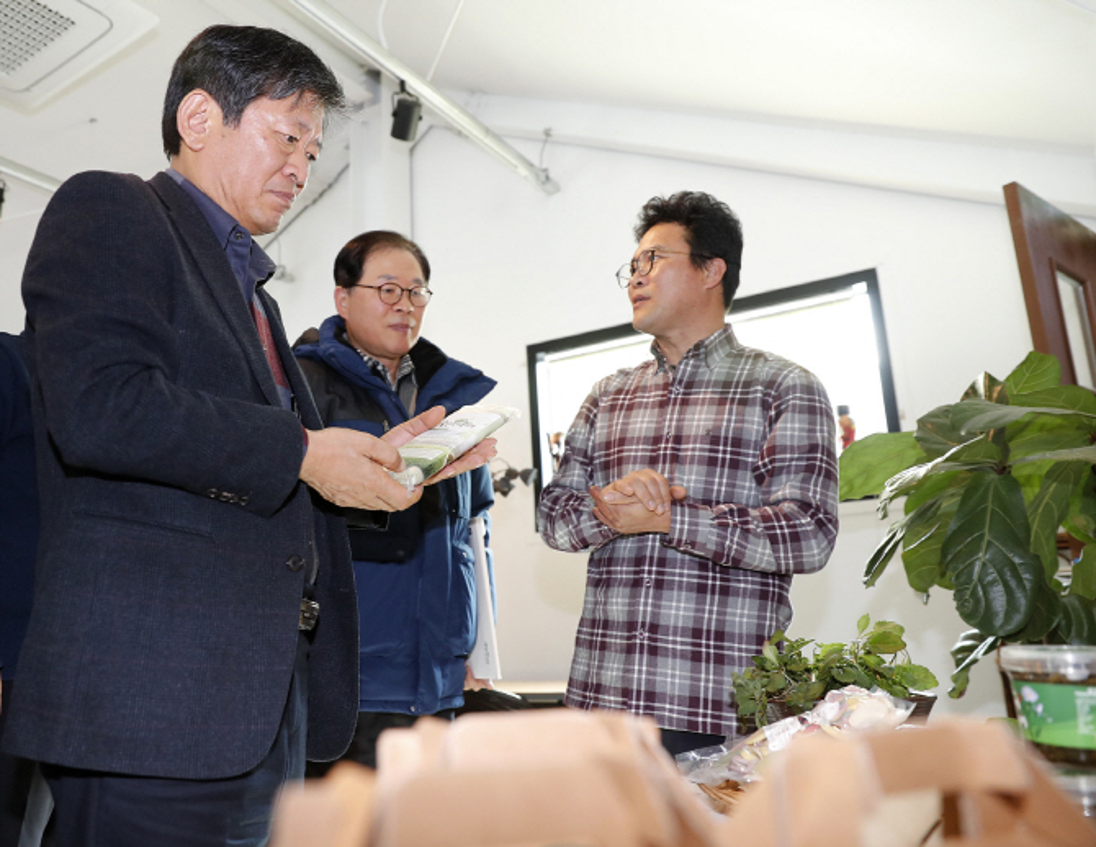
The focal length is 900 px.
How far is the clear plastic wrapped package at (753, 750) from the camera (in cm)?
97.6
